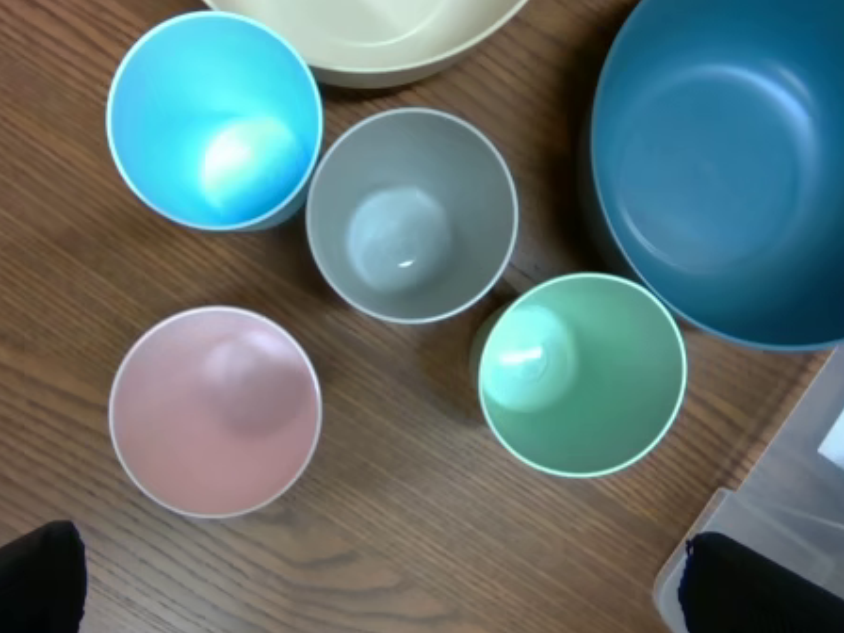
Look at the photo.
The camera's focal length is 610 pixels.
Q: remaining gripper advance to the pink cup located at 217,407?
A. 17.9 cm
B. 10.8 cm
A: A
Q: How much left-right adjustment before the fingers are lined up with the light blue cup located at 211,108?
A. right by 8.1 cm
B. left by 8.1 cm
A: B
Q: In this wrist-cam shot, is the pink cup located at 217,407 on the left or the right side of the fingers?
A. right
B. left
A: B
Q: What's the left-right separation from the fingertips to the green cup located at 581,357?
A. right by 9.5 cm
B. left by 9.5 cm
A: A
Q: From where this photo was taken, how far away is the green cup located at 581,357?
A. 30.4 cm
B. 7.6 cm
C. 19.1 cm
D. 12.0 cm
A: A
Q: Tool tip moves 40 cm along its heading. Still short of the light blue cup located at 211,108 afterwards?
A. No
B. Yes
A: A
